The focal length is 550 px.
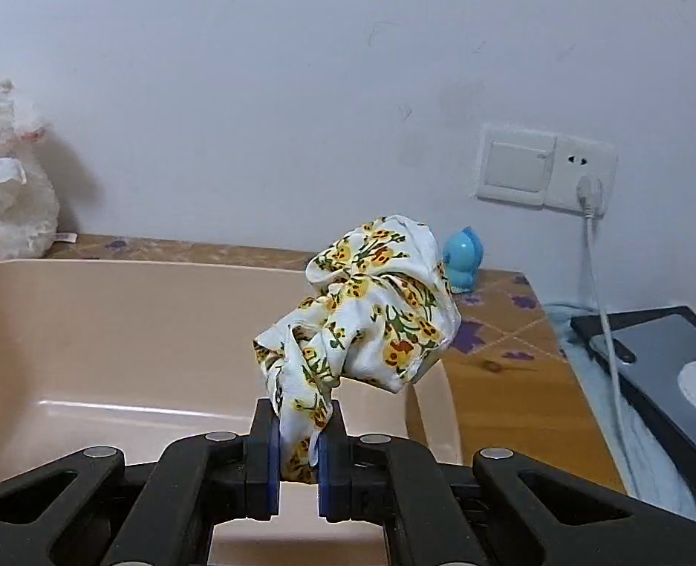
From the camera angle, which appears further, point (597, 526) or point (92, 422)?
point (92, 422)

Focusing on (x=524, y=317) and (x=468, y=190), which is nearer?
(x=524, y=317)

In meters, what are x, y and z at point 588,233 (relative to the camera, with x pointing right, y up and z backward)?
(0.304, 0.062, -0.654)

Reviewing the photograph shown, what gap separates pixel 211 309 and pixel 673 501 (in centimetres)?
45.7

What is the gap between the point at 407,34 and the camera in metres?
0.568

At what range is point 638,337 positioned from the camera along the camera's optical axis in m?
0.614

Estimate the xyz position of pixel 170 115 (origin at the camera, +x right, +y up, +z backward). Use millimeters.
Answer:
(-207, 198, -612)

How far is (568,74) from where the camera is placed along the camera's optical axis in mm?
579

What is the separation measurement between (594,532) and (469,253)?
1.760 feet

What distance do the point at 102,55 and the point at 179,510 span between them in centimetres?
64.8

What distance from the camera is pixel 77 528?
0.065 meters

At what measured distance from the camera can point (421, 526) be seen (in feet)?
0.227

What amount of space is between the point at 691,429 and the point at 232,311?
46.2 cm

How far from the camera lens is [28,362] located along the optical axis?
36.0 centimetres

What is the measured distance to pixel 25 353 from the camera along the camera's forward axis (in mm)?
357

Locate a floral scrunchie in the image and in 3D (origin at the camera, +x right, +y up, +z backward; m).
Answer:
(365, 319), at (0.004, -0.009, -0.137)

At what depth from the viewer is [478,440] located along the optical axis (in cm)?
39.9

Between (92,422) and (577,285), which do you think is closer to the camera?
(92,422)
